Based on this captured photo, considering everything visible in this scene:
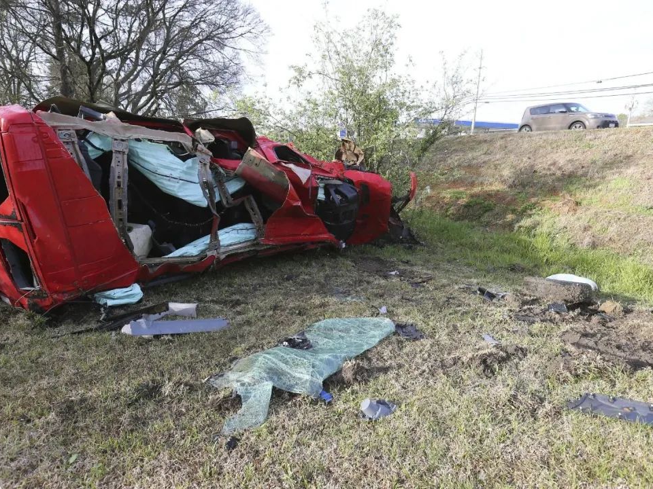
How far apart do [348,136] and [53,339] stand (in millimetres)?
6152

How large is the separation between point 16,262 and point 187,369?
1.83 meters

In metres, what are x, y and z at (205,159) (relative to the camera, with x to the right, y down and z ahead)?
(-1.27, -0.89, 4.27)

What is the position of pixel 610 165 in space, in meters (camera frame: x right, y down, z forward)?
(6.17, -1.72, 8.93)

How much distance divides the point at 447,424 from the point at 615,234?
227 inches

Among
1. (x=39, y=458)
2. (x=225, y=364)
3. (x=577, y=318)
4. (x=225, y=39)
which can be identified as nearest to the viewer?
(x=39, y=458)

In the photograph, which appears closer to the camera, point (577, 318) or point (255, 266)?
point (577, 318)

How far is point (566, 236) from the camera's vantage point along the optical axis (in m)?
6.79

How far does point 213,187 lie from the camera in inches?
167

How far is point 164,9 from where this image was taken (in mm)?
13414

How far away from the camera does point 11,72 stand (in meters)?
11.9

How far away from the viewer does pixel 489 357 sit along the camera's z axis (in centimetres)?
270

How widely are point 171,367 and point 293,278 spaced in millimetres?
2287

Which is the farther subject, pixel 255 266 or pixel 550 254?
pixel 550 254

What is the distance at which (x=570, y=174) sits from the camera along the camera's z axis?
30.0ft

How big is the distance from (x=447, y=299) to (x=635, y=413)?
6.34 ft

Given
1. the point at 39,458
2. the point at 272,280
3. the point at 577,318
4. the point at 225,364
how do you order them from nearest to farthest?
the point at 39,458
the point at 225,364
the point at 577,318
the point at 272,280

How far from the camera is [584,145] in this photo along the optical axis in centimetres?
1042

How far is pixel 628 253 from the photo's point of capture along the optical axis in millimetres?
5872

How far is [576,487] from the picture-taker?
1739mm

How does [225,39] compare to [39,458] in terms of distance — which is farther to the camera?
[225,39]

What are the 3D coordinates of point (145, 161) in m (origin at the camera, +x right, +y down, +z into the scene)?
(-1.73, -0.79, 3.86)

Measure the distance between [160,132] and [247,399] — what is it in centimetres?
291
